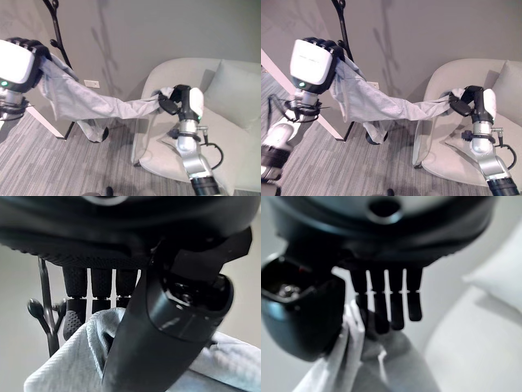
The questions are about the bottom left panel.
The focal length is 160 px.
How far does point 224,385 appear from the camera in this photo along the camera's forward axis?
111 mm

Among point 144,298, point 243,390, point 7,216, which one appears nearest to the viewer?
point 7,216

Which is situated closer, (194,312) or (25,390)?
(194,312)

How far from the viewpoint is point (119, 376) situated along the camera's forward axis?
8.5cm

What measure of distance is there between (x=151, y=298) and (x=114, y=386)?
0.184 feet

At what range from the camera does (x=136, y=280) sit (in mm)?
140

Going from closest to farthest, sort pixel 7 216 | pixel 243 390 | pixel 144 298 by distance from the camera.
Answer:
pixel 7 216 → pixel 144 298 → pixel 243 390

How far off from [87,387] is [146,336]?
0.061 metres

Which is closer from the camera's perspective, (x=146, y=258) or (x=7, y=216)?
(x=7, y=216)

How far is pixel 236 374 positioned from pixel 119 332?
0.074m

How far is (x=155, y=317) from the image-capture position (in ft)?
0.218

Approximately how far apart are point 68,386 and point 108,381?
0.089ft

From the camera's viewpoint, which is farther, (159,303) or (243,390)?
(243,390)

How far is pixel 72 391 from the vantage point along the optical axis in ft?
0.322

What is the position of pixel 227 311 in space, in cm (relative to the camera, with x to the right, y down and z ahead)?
(3.8, 0.7, 6.6)

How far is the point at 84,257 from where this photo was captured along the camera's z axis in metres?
0.076

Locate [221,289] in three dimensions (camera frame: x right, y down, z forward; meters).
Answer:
(0.038, -0.002, 0.071)

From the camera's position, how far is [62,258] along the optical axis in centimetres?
7.4

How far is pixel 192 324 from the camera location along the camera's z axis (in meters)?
0.064

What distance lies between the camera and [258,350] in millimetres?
106

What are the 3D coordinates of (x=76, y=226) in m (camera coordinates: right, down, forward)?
(-0.017, -0.022, 0.052)

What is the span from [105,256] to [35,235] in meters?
0.026
